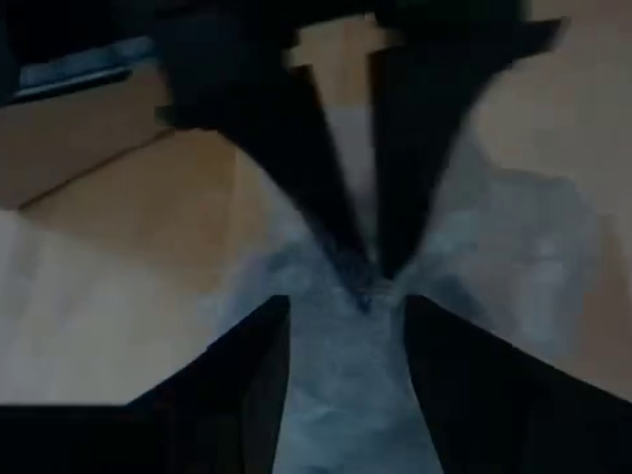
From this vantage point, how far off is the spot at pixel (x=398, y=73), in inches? About 3.6 inches
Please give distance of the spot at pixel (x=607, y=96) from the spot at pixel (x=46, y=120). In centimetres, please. About 36.0 centimetres
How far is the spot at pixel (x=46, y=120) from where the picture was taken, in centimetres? About 30.3 centimetres
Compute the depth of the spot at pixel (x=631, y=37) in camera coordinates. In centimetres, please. About 24.1 centimetres
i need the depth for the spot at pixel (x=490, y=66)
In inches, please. About 3.4 inches
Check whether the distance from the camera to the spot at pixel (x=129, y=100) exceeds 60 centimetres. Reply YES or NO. NO
